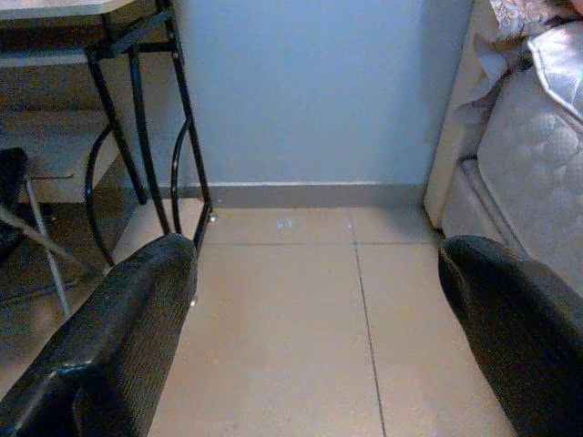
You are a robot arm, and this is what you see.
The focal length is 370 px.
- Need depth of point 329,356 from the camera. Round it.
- 0.81 metres.
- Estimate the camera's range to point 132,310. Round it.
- 0.06 metres.
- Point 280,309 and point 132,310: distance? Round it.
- 0.87 metres.
